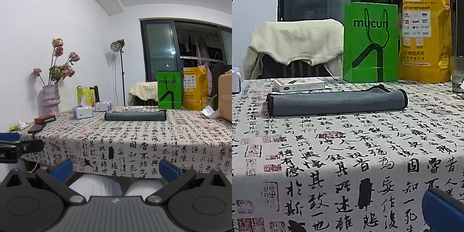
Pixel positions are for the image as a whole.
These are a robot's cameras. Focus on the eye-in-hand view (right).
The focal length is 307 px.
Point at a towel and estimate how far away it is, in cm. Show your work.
Position in the image: (337, 103)
Edges: (267, 106), (407, 96)
Size in the image = sqrt((407 - 267)**2 + (106 - 96)**2) = 140 px
Real size ~ 29.5 cm
Depth = focal length * real size / size in the image = 307 * 29.5 / 140 = 64.7 cm
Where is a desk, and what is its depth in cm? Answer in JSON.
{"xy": [368, 145], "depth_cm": 44.1}
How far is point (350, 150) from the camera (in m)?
0.426
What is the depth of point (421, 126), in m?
0.531
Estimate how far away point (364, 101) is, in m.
0.626
